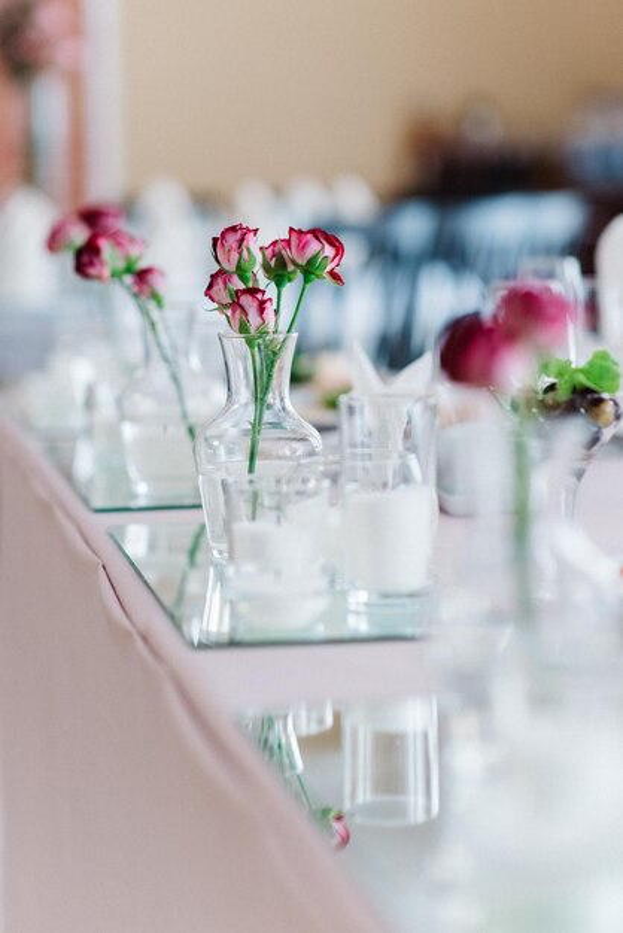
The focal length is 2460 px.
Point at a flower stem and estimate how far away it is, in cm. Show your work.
Location: (522, 522)
Endpoints: (520, 418), (525, 622)
Apparent size = sqrt((525 - 520)**2 + (622 - 418)**2) = 204 px
Real size ~ 10.3 cm
Depth = focal length * real size / apparent size = 2460 * 10.3 / 204 = 124.2 cm
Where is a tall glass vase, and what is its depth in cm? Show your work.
Location: (249, 427)
Endpoints: (213, 558), (279, 334)
Apparent size = sqrt((279 - 213)**2 + (558 - 334)**2) = 234 px
Real size ~ 14.8 cm
Depth = focal length * real size / apparent size = 2460 * 14.8 / 234 = 155.6 cm
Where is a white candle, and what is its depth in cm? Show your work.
Location: (389, 538)
Endpoints: (377, 592), (401, 488)
Apparent size = sqrt((401 - 377)**2 + (592 - 488)**2) = 107 px
Real size ~ 6.2 cm
Depth = focal length * real size / apparent size = 2460 * 6.2 / 107 = 142.5 cm
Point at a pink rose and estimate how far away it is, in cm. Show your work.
Location: (482, 353)
Endpoints: (443, 337), (526, 373)
Apparent size = sqrt((526 - 443)**2 + (373 - 337)**2) = 90 px
Real size ~ 4.6 cm
Depth = focal length * real size / apparent size = 2460 * 4.6 / 90 = 125.7 cm
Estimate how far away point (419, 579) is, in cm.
143.7
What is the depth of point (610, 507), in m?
1.75
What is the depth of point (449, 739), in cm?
120.0
